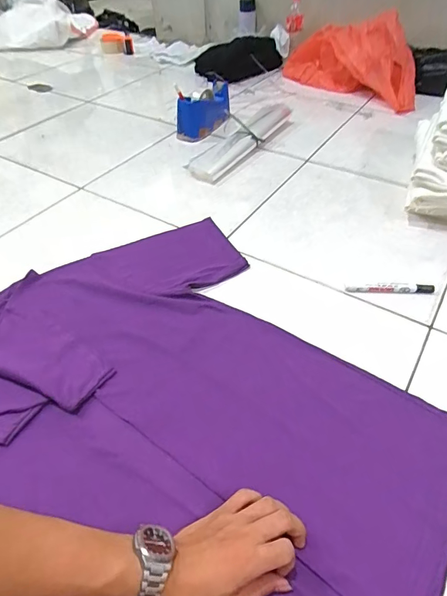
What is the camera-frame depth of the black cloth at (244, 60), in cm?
128.4
